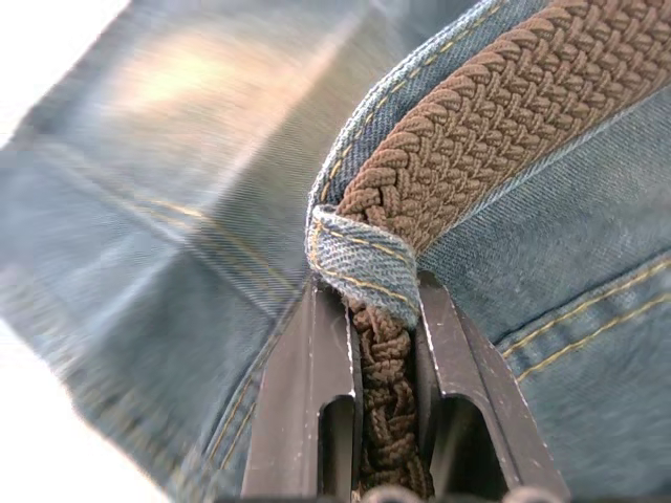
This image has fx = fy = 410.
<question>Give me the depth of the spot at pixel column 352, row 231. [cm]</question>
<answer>Depth: 7.4cm.</answer>
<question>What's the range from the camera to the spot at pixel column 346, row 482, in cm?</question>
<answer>The spot at pixel column 346, row 482 sits about 6.0cm away.</answer>
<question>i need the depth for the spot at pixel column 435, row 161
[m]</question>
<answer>Its depth is about 0.082m.</answer>
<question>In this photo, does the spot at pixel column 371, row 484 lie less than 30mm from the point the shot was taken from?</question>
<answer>No.</answer>
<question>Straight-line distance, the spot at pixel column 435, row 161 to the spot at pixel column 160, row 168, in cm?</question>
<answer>I'd say 15.4cm.</answer>
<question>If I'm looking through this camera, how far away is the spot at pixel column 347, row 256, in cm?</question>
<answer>Estimated at 7.3cm.</answer>
